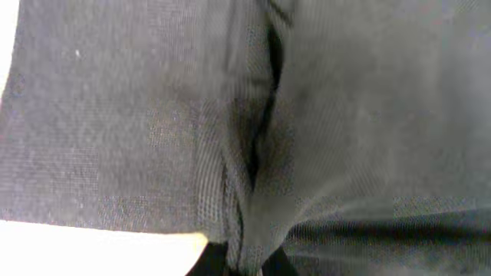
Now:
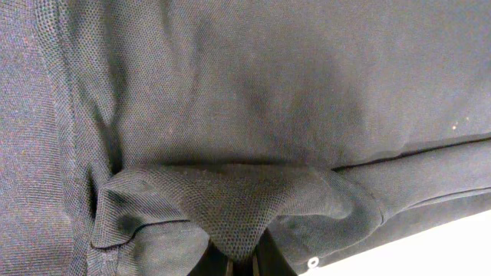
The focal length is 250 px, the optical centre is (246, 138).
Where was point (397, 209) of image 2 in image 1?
out of view
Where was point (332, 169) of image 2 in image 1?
out of view
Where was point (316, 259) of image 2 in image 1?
out of view
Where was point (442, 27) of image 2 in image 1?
out of view
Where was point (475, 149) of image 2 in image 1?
out of view
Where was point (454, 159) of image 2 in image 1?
out of view
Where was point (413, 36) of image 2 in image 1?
out of view
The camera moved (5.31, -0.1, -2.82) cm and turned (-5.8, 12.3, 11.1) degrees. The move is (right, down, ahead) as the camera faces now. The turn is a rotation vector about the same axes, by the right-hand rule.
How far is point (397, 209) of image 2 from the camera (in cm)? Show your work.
Match in image 1: out of view, so can't triangulate
Depth by eye ≈ 19.7 cm
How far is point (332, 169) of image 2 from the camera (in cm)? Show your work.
Match in image 1: out of view, so can't triangulate
Depth by eye ≈ 17.9 cm
